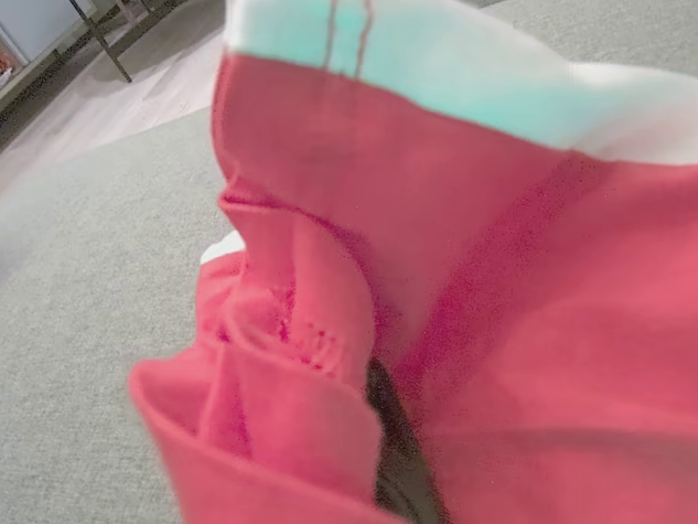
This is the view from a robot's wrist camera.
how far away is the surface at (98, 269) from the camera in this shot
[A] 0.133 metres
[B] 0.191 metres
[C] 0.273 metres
[C] 0.273 metres

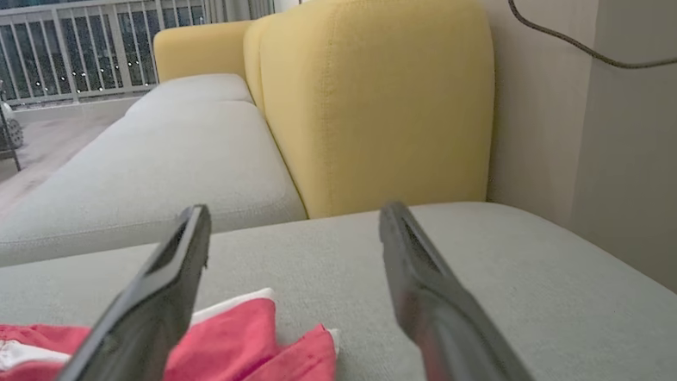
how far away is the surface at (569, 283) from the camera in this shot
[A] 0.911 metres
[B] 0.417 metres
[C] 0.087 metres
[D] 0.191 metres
[B] 0.417 metres

